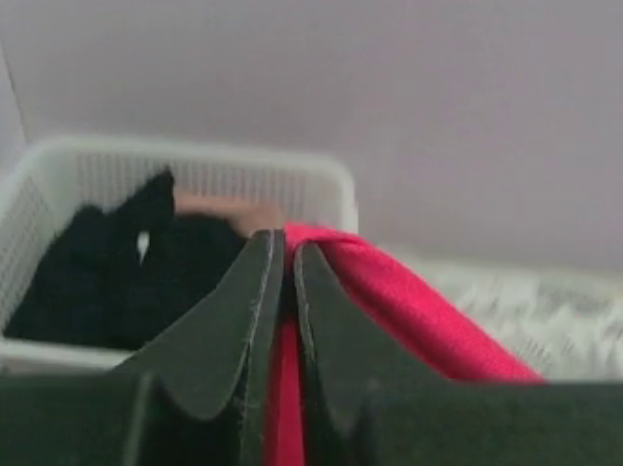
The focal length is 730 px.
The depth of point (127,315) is 638 mm.
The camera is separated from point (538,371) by 732 mm.
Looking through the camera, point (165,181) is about 761 mm away.
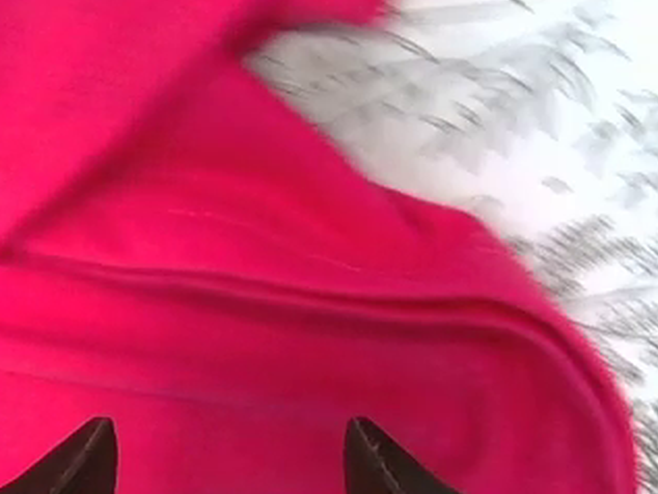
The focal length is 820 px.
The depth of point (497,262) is 162 mm.
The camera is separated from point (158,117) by 159 mm.
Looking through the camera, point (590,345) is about 166 mm away.
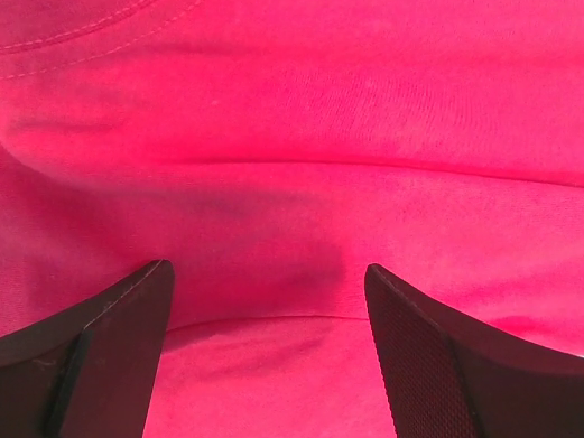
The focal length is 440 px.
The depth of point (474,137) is 150 mm.
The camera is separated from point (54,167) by 126 mm.
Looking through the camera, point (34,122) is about 120 mm away.
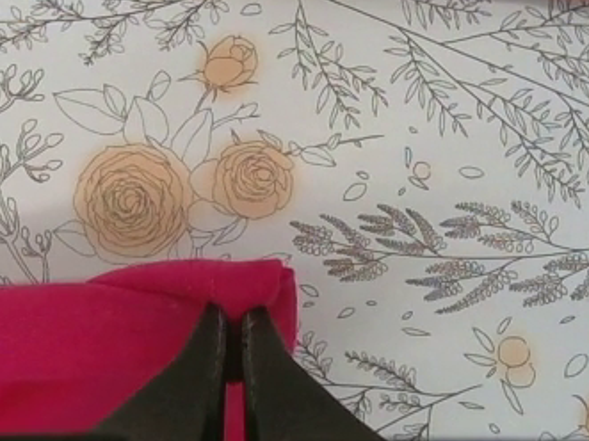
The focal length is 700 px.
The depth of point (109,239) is 230 mm.
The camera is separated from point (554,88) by 241 mm.
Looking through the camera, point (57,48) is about 232 mm away.
